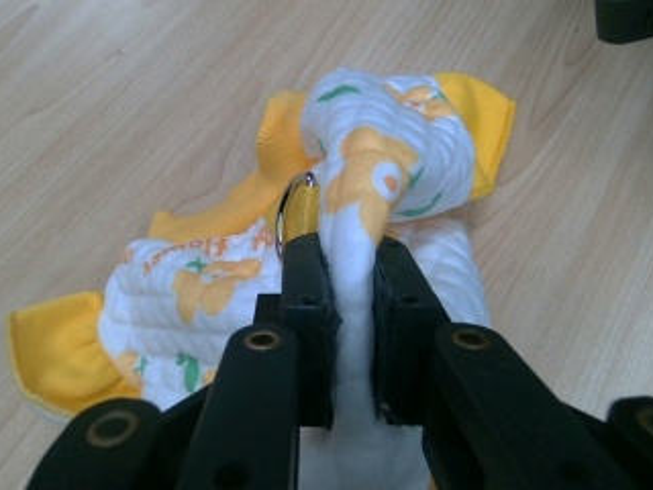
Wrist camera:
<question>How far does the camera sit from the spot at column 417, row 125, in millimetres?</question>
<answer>About 125 millimetres from the camera.</answer>
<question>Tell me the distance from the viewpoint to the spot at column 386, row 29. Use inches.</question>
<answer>Roughly 10.0 inches.</answer>
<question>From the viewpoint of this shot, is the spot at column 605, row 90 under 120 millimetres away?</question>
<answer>No.</answer>
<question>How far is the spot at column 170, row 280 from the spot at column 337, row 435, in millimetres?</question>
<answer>Around 89 millimetres.</answer>
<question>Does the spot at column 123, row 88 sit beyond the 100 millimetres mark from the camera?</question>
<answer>Yes.</answer>
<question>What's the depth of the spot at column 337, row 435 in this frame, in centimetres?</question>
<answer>Roughly 8.5 centimetres.</answer>
